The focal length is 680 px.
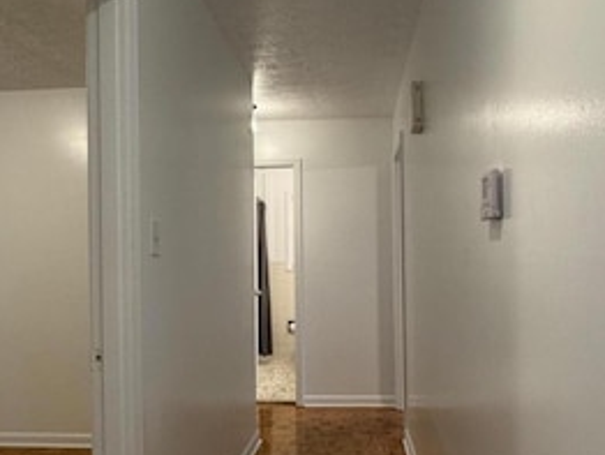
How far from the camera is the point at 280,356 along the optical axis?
679 cm

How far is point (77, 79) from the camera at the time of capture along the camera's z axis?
14.3ft

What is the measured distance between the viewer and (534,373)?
47.3 inches

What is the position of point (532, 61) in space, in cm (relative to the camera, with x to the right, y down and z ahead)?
(41, -30, 124)

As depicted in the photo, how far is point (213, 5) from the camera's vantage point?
3116 mm

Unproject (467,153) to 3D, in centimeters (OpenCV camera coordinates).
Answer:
(46, -20, 191)

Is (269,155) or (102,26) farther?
(269,155)

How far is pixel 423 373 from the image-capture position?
10.3 ft

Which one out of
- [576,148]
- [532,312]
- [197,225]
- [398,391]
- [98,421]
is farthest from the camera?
[398,391]

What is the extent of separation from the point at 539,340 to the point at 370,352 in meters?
4.21

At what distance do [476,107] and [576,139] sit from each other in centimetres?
80

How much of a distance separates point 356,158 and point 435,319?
286cm

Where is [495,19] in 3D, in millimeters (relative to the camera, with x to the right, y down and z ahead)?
(431, -460, 1548)

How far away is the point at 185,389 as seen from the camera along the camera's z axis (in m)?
2.55

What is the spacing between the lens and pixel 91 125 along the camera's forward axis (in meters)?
2.00

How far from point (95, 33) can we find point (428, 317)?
1.75 m

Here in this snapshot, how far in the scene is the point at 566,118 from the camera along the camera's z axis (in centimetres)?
105

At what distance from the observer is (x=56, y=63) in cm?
407

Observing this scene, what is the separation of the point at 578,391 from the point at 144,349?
4.57 ft

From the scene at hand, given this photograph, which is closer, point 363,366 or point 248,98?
point 248,98

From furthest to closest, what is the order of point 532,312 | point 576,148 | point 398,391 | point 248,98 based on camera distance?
point 398,391
point 248,98
point 532,312
point 576,148

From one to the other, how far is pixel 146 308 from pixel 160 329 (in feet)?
0.59
